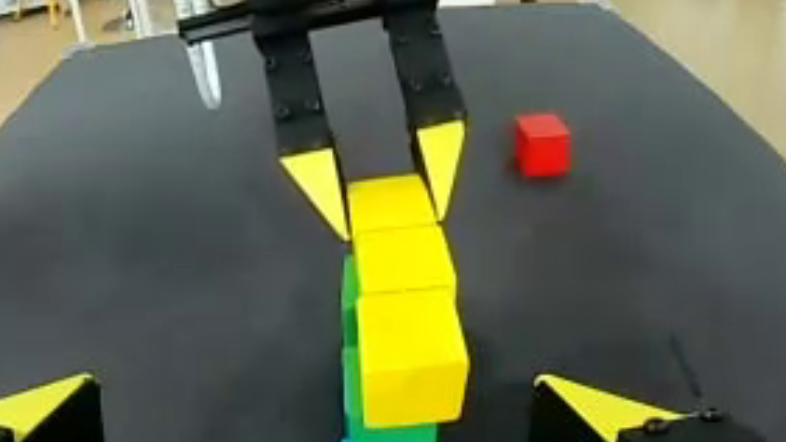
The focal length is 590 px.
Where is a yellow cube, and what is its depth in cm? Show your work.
Pixel: (409, 331)
Opposite edges: (359, 360), (465, 356)
Size in pixels = √((465 - 359)² + (360 - 356)²) = 106 px
Real size ≈ 2.9 cm
Distance = focal length × real size / size in pixels = 590 × 2.9 / 106 = 16.1 cm
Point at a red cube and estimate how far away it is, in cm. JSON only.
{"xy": [538, 141], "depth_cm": 36.8}
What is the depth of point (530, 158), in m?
0.373
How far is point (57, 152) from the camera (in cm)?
46.8
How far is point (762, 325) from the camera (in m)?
0.244
